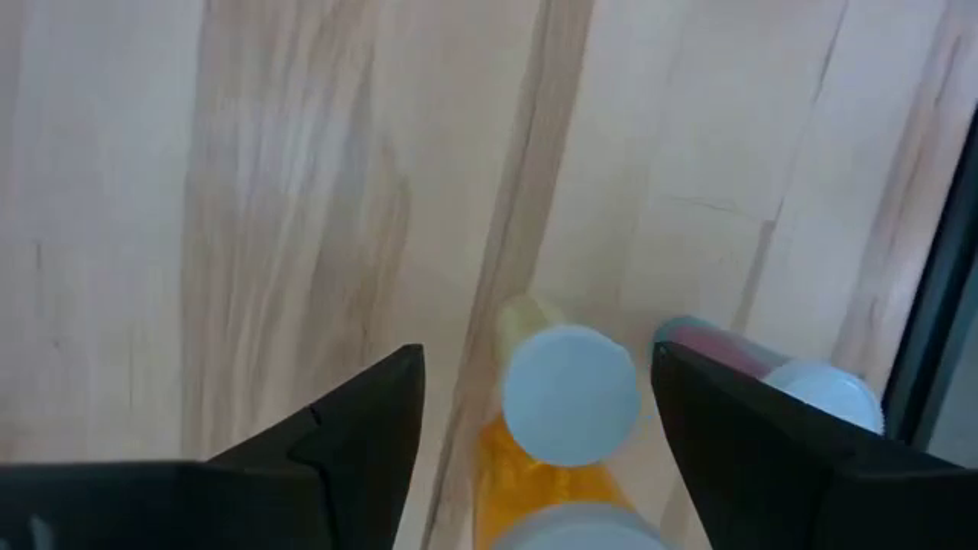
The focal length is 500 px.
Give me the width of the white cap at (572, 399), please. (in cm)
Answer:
2.6
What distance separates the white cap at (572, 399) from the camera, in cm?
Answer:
9.1
